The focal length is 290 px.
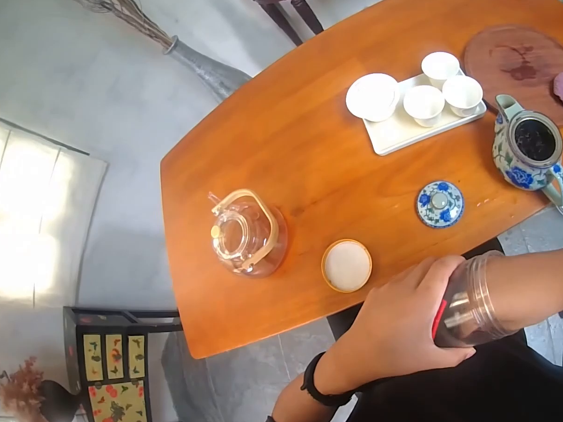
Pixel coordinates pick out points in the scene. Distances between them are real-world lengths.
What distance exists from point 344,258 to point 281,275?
13.6 centimetres

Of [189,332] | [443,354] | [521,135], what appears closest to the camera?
[443,354]

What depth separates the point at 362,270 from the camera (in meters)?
0.422

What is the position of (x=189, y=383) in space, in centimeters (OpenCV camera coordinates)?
(-70.8, 117.4, 166.9)

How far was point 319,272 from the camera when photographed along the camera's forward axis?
0.472m

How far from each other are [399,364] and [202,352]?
51.7 centimetres

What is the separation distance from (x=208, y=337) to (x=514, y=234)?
1.103 m

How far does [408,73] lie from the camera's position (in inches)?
17.61

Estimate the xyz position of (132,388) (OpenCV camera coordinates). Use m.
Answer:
(-0.841, 0.889, 1.138)

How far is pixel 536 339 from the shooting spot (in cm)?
69.2

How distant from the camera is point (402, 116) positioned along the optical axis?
0.424 m

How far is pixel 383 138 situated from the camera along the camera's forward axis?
17.27 inches

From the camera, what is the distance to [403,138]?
0.422 metres

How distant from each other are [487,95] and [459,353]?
0.403m

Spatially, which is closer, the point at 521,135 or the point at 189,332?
the point at 521,135

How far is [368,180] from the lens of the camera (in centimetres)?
45.3

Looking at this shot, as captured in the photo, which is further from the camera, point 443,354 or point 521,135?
point 521,135

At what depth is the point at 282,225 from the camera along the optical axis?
1.601 feet

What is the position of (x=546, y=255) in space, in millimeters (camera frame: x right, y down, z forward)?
(214, 35, 157)

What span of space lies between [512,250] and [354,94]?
91.7 centimetres

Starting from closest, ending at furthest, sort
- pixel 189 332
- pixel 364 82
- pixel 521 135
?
pixel 521 135
pixel 364 82
pixel 189 332

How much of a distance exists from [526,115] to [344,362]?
37.8 cm
